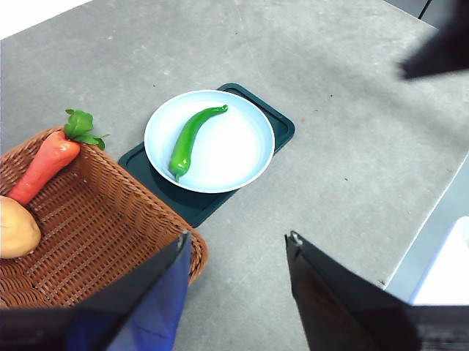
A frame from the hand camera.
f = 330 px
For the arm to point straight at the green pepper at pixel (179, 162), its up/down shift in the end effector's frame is 7.9 cm down.
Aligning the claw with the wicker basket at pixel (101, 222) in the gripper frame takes 18.2 cm left and 14.0 cm down.
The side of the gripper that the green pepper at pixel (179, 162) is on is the left.
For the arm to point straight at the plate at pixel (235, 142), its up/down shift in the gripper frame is 6.6 cm down.
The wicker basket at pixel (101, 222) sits 35.9 cm from the gripper's fingertips.
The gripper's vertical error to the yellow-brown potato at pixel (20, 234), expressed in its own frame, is 12.2 cm down.
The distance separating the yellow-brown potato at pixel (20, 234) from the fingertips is 35.1 cm.
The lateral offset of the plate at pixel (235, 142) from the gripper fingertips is 0.7 cm left.
